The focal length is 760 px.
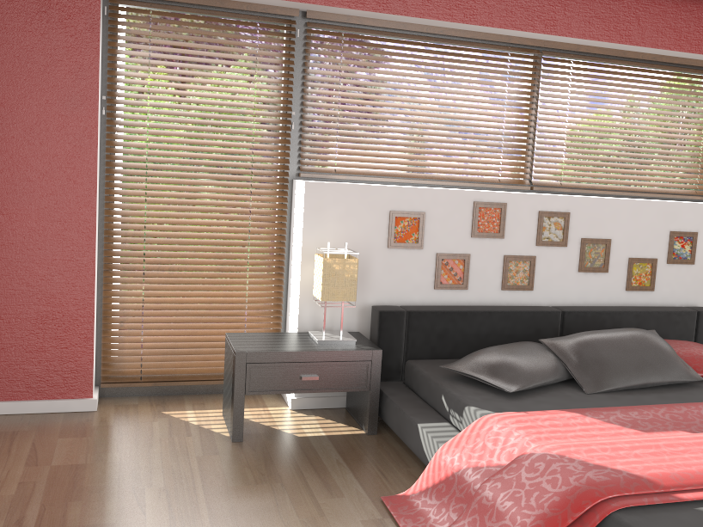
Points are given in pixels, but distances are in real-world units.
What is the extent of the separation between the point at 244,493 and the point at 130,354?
1.37 m

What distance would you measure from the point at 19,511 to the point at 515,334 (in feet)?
8.33

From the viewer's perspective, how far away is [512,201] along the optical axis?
4239 mm

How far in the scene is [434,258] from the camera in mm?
4159

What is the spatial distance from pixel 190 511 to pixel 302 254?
1.51 metres

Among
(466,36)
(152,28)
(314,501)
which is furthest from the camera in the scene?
(466,36)

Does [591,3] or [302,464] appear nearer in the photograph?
[302,464]

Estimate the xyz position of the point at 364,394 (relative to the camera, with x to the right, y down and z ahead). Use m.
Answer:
(0.07, 0.64, 3.76)

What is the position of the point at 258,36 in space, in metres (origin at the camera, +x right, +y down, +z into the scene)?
(-0.50, -1.21, 4.08)

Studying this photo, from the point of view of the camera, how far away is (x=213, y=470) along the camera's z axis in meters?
3.20

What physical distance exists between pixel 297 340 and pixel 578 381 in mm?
1362

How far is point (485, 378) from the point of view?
3478mm

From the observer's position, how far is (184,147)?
400cm

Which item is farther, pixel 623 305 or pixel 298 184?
pixel 623 305

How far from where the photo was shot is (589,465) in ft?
8.16

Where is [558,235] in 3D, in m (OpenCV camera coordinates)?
(1.19, -0.16, 4.35)

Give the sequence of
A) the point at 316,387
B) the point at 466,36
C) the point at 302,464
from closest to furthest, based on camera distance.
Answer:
the point at 302,464, the point at 316,387, the point at 466,36

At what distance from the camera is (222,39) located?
398 centimetres

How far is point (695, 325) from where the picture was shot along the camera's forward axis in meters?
4.49

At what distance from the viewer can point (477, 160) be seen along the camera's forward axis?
446 centimetres

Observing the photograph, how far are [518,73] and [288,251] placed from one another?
171 cm

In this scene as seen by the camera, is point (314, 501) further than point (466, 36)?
No

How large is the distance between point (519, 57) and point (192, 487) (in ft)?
9.78
